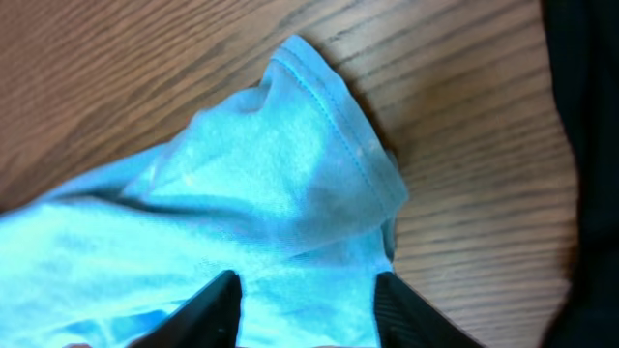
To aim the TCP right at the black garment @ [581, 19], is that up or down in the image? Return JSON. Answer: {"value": "up"}
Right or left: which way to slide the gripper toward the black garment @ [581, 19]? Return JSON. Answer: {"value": "right"}
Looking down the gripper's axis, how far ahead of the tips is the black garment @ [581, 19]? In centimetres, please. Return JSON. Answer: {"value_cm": 6.4}
